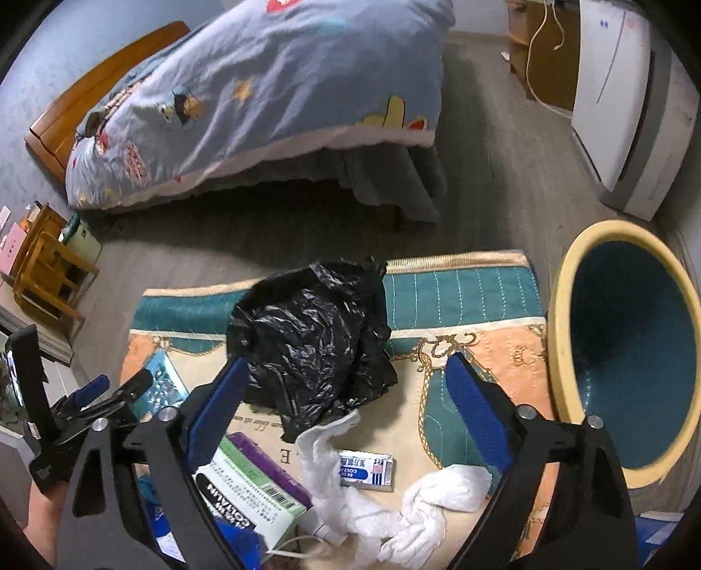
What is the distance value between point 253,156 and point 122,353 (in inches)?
29.74

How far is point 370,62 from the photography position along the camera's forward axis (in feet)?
0.653

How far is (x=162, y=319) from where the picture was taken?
0.296 meters

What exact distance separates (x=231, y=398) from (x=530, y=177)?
754 millimetres

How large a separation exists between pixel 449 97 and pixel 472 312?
3.276 ft

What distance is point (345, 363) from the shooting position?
167mm

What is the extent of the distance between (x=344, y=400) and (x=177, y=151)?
23.58 inches

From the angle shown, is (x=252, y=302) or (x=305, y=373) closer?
(x=305, y=373)

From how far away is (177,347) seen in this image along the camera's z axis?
0.905 ft

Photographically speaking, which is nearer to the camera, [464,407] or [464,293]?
[464,407]

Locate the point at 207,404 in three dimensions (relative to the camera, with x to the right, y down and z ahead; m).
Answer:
(-0.046, 0.039, 0.075)

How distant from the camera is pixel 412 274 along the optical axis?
0.775 ft

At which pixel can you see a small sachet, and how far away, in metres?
(366, 472), 0.162 metres

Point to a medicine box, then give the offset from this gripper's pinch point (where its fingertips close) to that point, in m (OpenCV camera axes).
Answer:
(252, 487), offset (-0.067, 0.102, 0.012)

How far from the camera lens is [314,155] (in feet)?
1.293

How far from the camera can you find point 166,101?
0.359 m

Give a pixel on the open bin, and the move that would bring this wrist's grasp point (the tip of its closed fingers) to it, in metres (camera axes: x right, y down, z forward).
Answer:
(565, 307), offset (0.165, -0.021, 0.026)

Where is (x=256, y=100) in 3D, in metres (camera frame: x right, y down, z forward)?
(-0.127, -0.260, 0.295)

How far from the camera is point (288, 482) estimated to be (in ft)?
0.549

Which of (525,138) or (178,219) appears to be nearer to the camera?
(525,138)

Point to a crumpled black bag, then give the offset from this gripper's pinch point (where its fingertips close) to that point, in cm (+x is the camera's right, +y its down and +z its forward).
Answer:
(316, 333), offset (-2.2, -0.5, 5.0)
